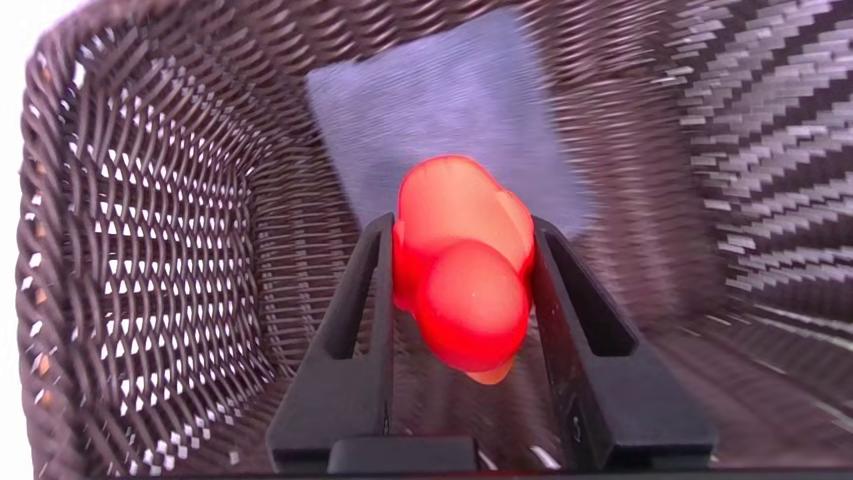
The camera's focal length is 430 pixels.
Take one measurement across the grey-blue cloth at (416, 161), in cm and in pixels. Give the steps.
True span ≈ 9.4 cm
Endpoints: (343, 185), (551, 117)
Span in pixels = √((551 - 343)² + (185 - 117)²) = 219 px
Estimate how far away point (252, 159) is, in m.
0.243
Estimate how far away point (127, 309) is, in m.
0.170
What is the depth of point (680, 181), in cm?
20.7
